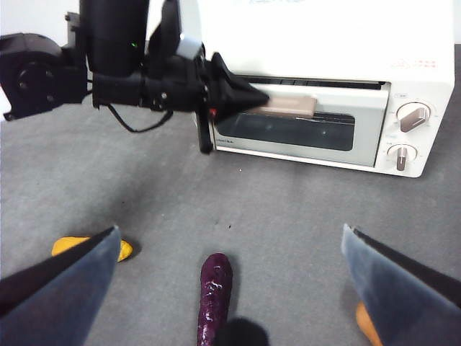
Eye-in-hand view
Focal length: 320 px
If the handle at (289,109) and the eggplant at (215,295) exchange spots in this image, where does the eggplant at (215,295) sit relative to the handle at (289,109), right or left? right
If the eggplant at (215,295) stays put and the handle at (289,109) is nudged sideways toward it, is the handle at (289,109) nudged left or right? left
